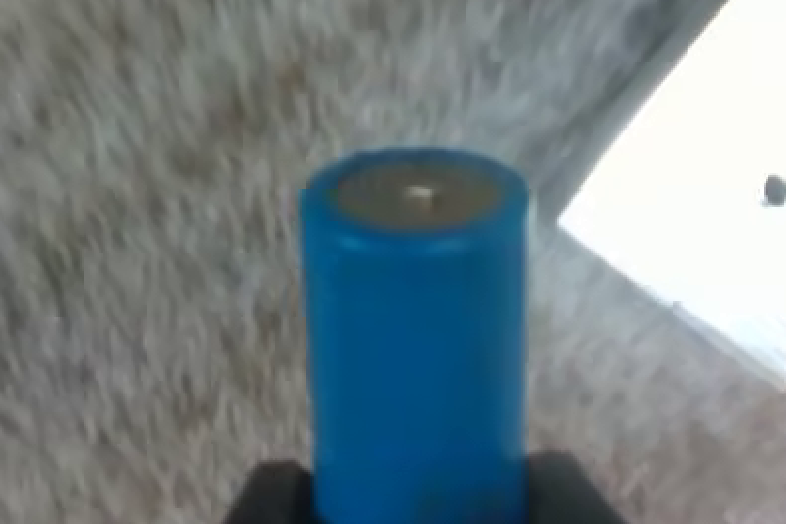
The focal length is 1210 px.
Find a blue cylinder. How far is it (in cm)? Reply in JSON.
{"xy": [414, 236], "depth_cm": 7.5}
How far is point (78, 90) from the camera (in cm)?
18.5
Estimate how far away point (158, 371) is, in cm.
19.2
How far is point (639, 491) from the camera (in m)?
0.191
